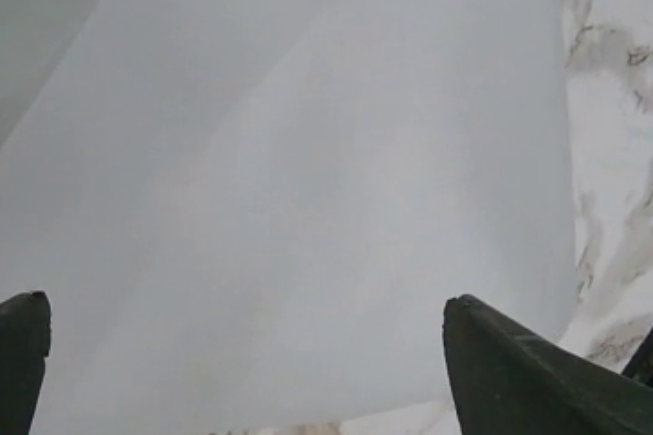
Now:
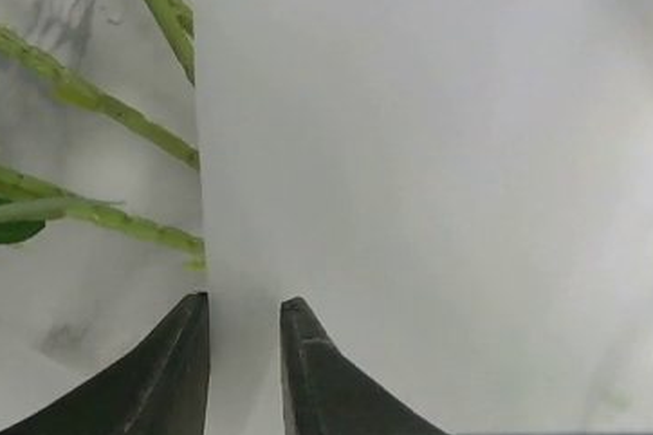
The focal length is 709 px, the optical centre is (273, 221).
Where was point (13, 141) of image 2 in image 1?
out of view
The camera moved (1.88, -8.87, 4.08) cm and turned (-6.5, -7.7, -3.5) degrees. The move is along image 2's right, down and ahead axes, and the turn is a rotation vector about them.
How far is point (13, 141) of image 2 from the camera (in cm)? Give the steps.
Same point in image 1: out of view, so can't triangulate
Depth by eye ≈ 18.9 cm
